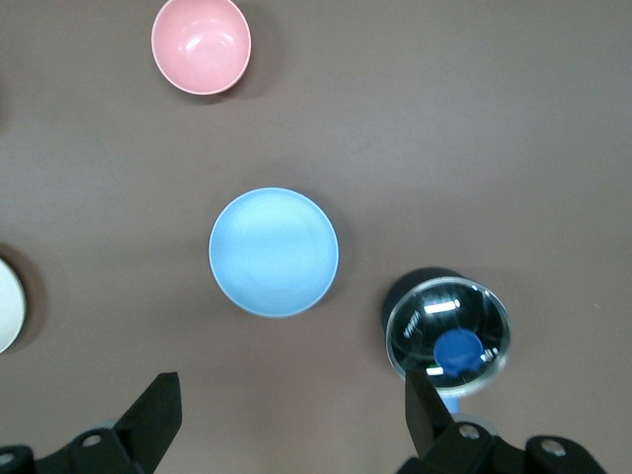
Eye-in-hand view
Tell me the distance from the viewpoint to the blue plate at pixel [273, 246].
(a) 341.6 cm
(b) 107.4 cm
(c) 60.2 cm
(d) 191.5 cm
c
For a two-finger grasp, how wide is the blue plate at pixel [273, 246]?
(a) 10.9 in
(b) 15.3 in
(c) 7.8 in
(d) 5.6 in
c
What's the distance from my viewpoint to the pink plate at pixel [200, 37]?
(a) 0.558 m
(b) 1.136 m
a
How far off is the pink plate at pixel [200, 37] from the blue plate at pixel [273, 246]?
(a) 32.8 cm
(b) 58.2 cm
a
